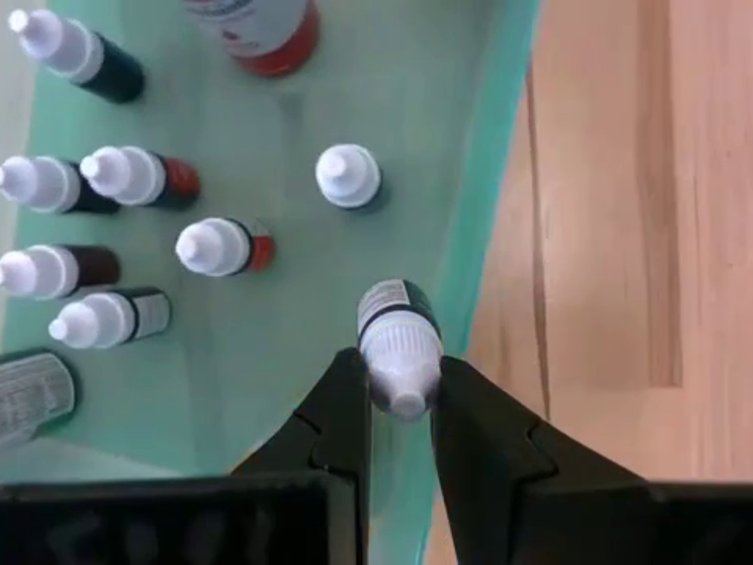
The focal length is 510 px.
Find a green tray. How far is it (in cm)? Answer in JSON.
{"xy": [407, 85], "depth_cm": 17.5}
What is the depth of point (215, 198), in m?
0.187
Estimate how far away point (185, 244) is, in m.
0.146
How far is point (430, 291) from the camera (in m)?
0.179
